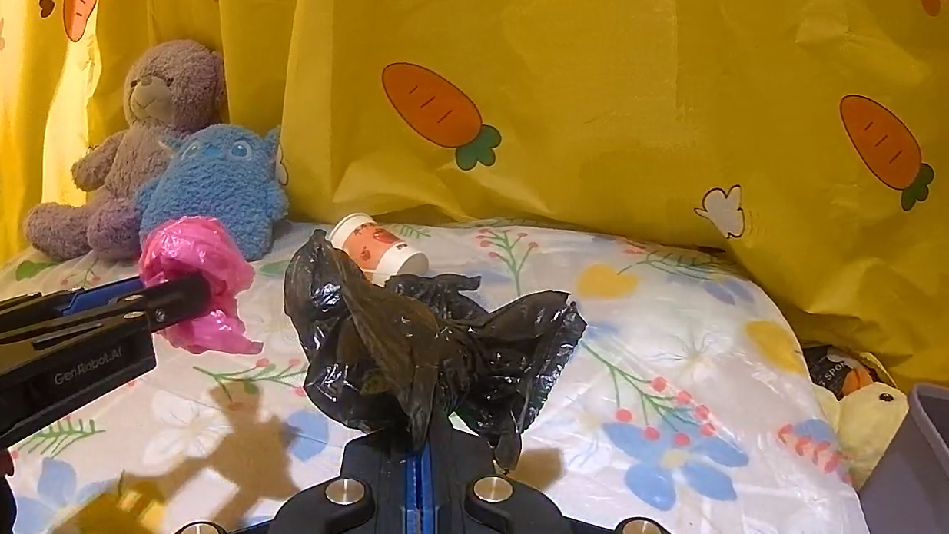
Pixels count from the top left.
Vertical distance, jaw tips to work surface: 5.4 in
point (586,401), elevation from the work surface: 0.0 in
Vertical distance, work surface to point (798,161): 5.9 in
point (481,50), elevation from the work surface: 8.7 in
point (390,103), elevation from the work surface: 6.2 in
